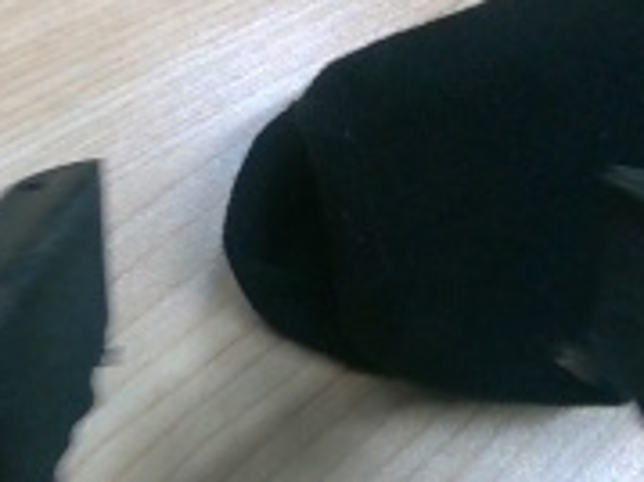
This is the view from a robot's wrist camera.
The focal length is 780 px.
> Between pixel (268, 473) and pixel (415, 383), how far is it? Give it in centimetres. Digits only.
2.9
> depth from camera for pixel (167, 303)
Give it in centimetres. Digits only.
13.9
> What's the distance to pixel (113, 289) from the camera position? Give it in centimetres. Digits only.
13.8
> Depth of pixel (415, 383) from the viewer? Give it in centimetres. Digits only.
13.7
> Less than 11 cm from the camera: is that where pixel (268, 419) is? True or false?
False
